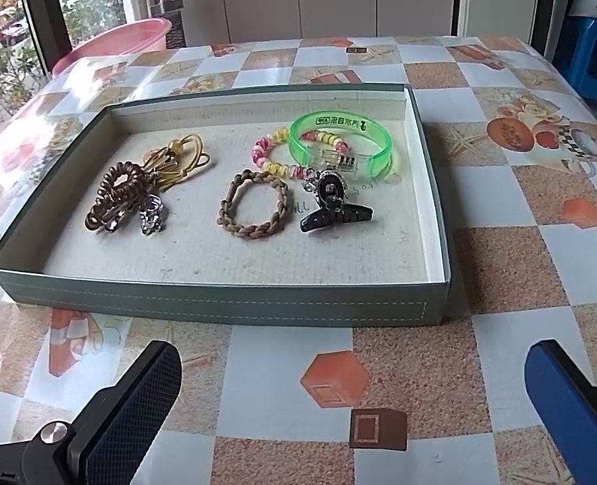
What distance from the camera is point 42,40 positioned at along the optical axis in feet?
3.288

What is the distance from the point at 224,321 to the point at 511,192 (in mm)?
213

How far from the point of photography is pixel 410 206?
0.261 metres

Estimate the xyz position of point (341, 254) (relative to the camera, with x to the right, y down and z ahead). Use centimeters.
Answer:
(2.5, 0.7, 23.9)

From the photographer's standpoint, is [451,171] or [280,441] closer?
[280,441]

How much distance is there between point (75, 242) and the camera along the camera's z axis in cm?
27.5

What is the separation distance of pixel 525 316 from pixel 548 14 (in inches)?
56.24

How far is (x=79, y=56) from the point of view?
110.3 centimetres

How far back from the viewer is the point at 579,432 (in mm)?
63

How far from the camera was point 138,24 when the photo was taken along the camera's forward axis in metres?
1.125

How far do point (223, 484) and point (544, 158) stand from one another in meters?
0.318

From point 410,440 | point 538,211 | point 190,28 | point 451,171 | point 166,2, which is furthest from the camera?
point 190,28

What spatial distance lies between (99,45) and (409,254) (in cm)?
134.0

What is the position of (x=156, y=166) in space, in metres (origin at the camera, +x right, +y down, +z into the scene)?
(-0.114, -0.059, 0.308)

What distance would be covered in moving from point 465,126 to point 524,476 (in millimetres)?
284

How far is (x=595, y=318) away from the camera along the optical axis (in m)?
0.183

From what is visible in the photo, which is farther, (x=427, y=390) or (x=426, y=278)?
(x=426, y=278)

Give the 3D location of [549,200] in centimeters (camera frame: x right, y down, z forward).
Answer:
(17.9, -2.9, 25.2)

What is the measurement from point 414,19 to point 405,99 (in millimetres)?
1269

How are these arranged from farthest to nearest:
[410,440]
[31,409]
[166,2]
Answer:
[166,2]
[31,409]
[410,440]

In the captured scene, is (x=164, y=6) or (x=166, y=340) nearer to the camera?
(x=166, y=340)

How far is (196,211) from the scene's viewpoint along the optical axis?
0.913ft

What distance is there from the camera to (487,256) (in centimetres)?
22.8
